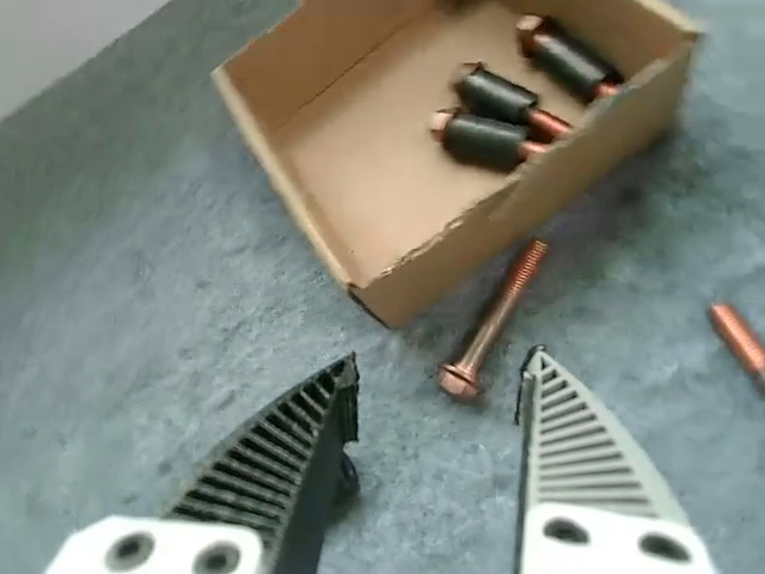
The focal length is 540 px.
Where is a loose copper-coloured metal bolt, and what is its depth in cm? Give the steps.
Position in the image: (493, 313)
Edges: (450, 394), (546, 255)
Size in pixels = sqrt((546 - 450)**2 + (394 - 255)**2) = 169 px
True size ~ 7.1 cm
Depth = focal length * true size / size in pixels = 540 * 7.1 / 169 = 22.7 cm
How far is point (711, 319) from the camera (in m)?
0.193
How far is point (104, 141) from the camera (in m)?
0.370
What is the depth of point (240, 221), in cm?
29.7
